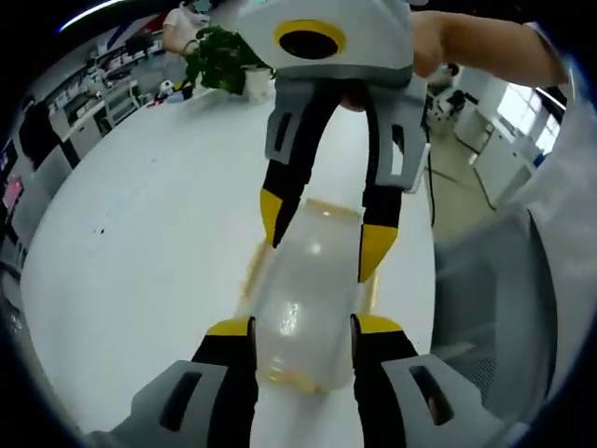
Prompt: Please identify which of the spot at pixel [261, 131] and the spot at pixel [148, 256] is nearest the camera.
Response: the spot at pixel [148, 256]

Prompt: Along the camera's viewing axis, how much farther is the spot at pixel [143, 147] than the spot at pixel [231, 301]?
Response: 168mm

Prompt: From where the camera stands, is the spot at pixel [413, 315] or the spot at pixel [183, 356] closer?
Response: the spot at pixel [183, 356]

Prompt: At what distance from the camera does the white table at [140, 252] appear?
Response: 230mm

Prompt: what is distance of the spot at pixel [268, 301] to the camera
Response: 221mm

